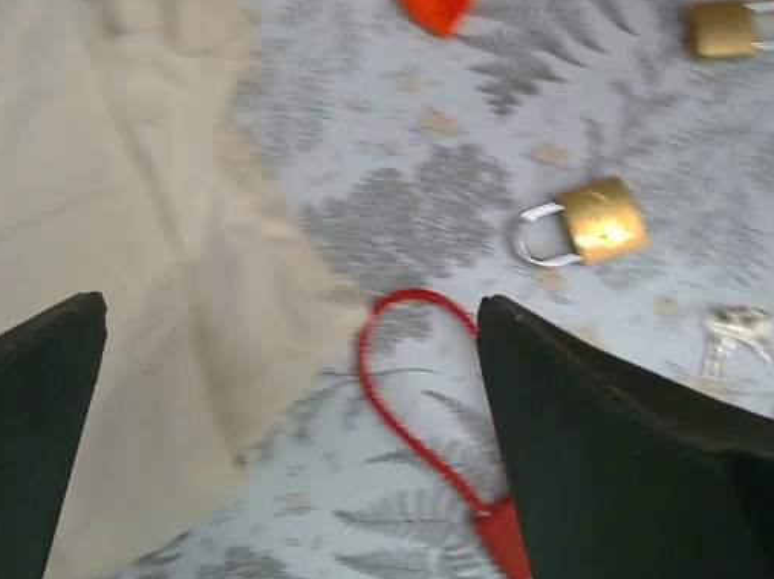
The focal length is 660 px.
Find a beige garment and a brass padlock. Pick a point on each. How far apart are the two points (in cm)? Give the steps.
Beige garment: at (13, 170), depth ~ 31.2 cm
Brass padlock: at (601, 216), depth ~ 30.8 cm
Gap across the image ~ 27.9 cm
Depth gap = 31.2 - 30.8 = 0.4 cm
Straight-line distance = sqrt(gap across the image**2 + depth gap**2) = sqrt(27.9**2 + 0.4**2) = 27.9 cm
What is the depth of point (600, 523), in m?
0.09
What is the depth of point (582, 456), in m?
0.10
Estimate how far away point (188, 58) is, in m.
0.32
